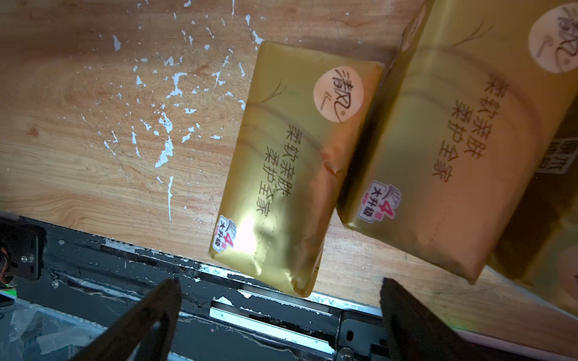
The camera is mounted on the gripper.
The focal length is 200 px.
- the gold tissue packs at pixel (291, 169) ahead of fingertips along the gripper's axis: 6 centimetres
